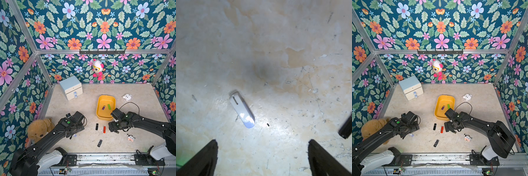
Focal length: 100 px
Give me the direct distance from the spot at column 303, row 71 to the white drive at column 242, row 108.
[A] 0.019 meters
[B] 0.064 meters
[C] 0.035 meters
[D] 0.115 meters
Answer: D
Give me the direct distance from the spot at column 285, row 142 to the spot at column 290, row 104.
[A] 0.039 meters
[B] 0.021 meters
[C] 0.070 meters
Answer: C
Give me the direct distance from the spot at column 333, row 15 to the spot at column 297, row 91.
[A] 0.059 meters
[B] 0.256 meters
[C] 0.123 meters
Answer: C
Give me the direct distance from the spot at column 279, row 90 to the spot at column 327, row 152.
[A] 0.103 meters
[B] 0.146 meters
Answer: A
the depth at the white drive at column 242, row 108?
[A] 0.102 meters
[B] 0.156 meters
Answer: B
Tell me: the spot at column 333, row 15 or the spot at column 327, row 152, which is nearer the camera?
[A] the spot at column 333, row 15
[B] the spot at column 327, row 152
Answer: B
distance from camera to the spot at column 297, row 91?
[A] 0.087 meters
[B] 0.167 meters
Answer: B
